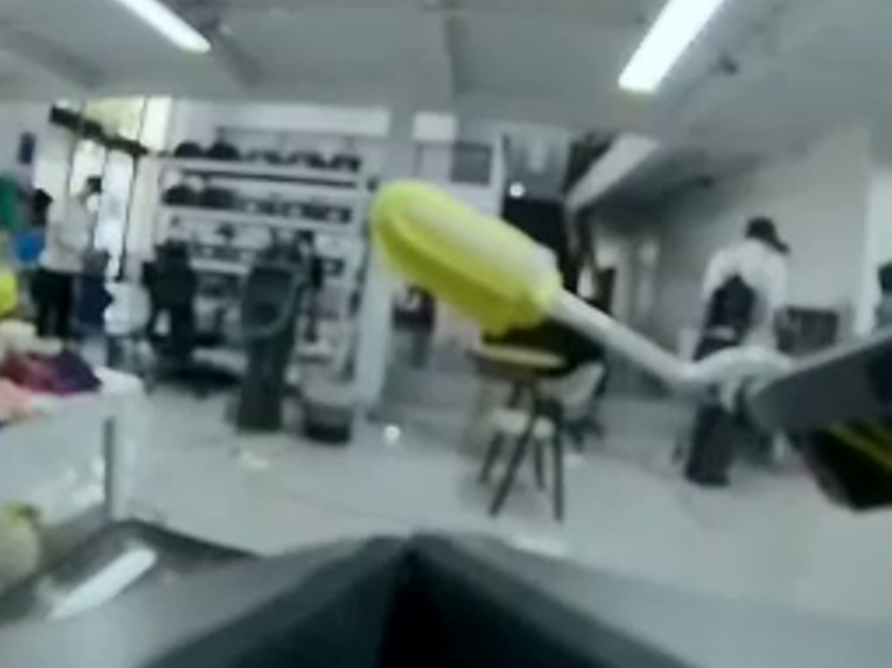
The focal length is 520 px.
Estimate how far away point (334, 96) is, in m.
4.439
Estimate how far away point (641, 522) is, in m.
2.402
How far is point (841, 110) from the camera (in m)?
3.152
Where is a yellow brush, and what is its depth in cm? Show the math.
Position in the image: (470, 260)
Opposite edges: (370, 216), (713, 383)
Size in pixels = √((713 − 370)² + (383 − 216)²) = 381 px
True size ≈ 16.8 cm
Depth = focal length × true size ÷ size in pixels = 520 × 16.8 ÷ 381 = 22.9 cm
